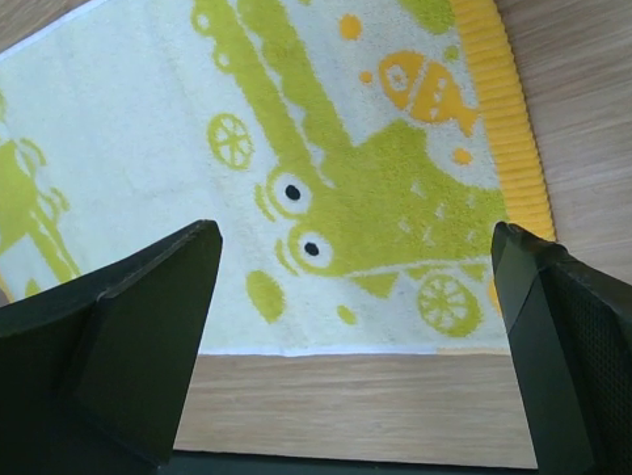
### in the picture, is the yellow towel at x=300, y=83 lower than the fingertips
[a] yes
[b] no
b

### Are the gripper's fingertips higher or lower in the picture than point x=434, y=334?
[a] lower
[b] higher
b

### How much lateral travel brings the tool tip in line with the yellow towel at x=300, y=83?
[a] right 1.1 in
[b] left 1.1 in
b

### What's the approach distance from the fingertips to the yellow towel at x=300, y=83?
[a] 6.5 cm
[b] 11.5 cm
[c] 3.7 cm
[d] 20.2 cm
b

